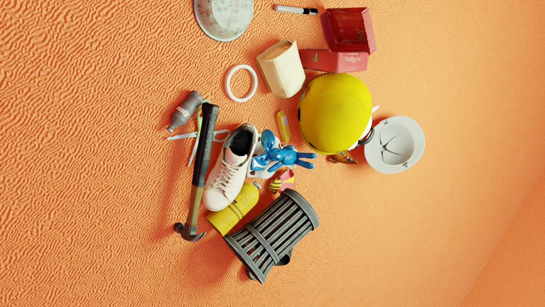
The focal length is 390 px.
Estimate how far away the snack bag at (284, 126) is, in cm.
109.8
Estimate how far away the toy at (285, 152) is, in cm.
102.3
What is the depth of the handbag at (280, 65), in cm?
101.0
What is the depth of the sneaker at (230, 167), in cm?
96.2
